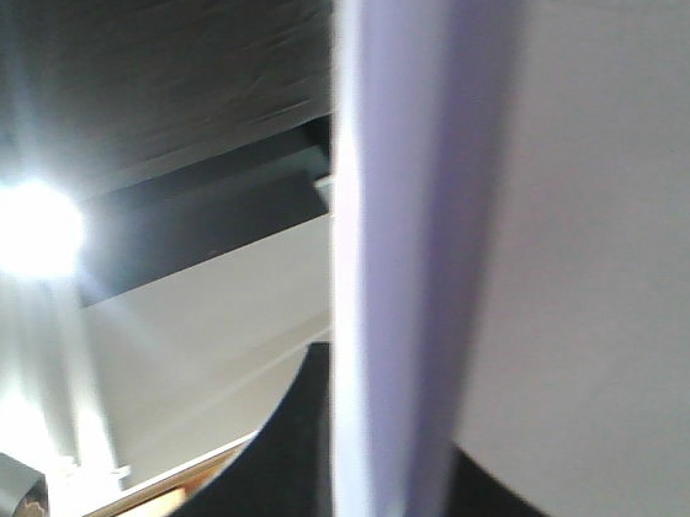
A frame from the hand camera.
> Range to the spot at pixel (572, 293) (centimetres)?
Around 26.3cm.
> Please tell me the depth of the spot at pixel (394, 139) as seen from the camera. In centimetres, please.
The camera is 12.1cm from the spot at pixel (394, 139).
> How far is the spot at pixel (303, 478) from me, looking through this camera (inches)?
That's 2.9in.
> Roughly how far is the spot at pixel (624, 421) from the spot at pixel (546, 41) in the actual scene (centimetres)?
They're about 18.2cm apart.
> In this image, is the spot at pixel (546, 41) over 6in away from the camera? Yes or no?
yes
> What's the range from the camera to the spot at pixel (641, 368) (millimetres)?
It's roughly 281mm from the lens.
